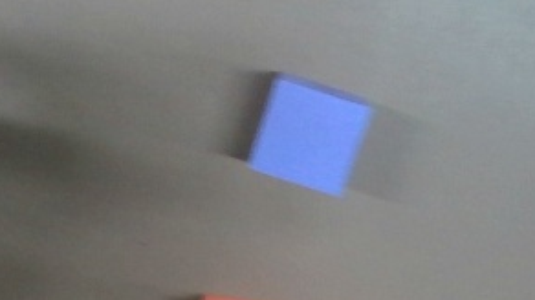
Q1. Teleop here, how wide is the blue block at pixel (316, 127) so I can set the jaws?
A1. 6.1 cm

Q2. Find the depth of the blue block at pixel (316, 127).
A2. 43.7 cm

